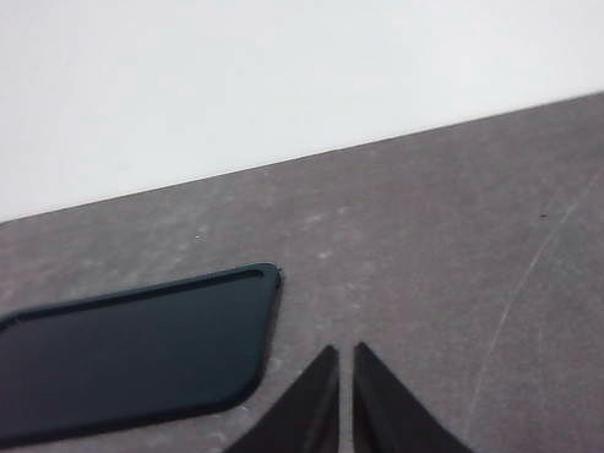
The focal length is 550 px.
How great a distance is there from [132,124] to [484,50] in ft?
1.497

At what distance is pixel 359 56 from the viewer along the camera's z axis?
68.4 cm

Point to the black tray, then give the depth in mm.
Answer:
(114, 361), 416 mm

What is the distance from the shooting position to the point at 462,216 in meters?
0.484

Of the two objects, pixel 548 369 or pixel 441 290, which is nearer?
pixel 548 369

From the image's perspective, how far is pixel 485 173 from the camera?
0.551m

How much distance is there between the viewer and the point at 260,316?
41.3cm

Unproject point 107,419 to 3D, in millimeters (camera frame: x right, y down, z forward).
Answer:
(-120, 120, 353)

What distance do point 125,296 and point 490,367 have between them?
0.321 m

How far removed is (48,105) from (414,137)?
46.9cm

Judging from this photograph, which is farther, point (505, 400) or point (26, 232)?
point (26, 232)

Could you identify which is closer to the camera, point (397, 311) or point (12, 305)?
point (397, 311)

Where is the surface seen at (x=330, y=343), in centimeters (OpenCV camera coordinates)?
(1.9, 8.0, 37.3)

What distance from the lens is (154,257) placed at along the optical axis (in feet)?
1.878

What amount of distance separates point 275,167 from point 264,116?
6.6 cm

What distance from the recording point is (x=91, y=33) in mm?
694

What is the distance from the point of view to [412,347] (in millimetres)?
347

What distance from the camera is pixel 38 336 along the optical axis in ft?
1.579
